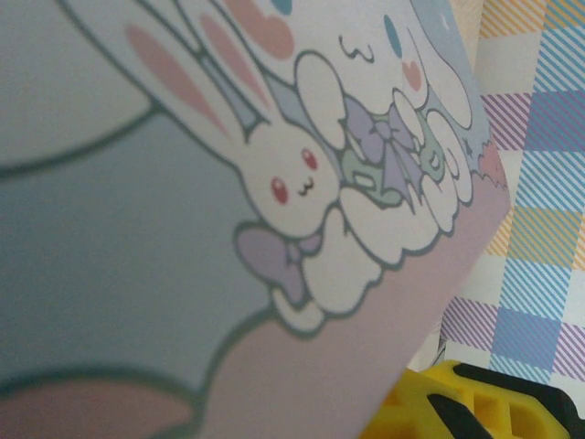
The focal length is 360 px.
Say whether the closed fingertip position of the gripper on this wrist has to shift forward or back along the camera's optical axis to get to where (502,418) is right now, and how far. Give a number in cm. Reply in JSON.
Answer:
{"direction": "forward", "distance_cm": 2.0}

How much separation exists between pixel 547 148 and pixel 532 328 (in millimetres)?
294

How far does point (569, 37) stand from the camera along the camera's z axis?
51.8 centimetres

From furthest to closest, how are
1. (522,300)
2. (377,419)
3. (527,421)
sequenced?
(522,300) > (527,421) > (377,419)

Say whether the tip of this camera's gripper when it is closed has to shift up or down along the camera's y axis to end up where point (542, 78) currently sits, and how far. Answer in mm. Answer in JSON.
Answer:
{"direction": "up", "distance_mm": 253}

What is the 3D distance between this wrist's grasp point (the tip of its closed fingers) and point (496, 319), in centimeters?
65.6

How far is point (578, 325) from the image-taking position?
1.817 feet

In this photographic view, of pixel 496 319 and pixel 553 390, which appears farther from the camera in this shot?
pixel 496 319

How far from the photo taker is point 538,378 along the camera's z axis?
593 mm

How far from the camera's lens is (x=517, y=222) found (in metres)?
0.584

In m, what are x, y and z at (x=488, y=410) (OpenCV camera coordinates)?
(0.066, 0.062, 0.116)

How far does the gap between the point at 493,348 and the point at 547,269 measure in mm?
170

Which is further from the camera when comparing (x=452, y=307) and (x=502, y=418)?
(x=452, y=307)

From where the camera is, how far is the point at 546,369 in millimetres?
586

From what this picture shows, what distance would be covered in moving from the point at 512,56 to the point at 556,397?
608mm

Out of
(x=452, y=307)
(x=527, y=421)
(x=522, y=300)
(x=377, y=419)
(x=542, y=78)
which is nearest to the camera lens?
(x=377, y=419)

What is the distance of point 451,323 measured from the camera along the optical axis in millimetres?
667

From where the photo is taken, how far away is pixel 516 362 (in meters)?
0.610

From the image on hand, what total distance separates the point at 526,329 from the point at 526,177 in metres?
0.254

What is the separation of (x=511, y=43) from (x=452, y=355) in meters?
0.547

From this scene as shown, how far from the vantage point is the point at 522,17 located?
0.547m

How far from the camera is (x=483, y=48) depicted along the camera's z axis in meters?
0.582

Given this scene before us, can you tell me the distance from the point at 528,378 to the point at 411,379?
2.294 feet

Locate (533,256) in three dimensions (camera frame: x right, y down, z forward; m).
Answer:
(0.400, 0.058, 0.577)

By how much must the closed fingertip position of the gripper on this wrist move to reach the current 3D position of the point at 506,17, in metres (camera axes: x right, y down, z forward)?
(0.345, -0.355, 0.466)

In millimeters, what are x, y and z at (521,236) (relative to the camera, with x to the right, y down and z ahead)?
(384, 26, 583)

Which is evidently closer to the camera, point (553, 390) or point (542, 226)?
point (553, 390)
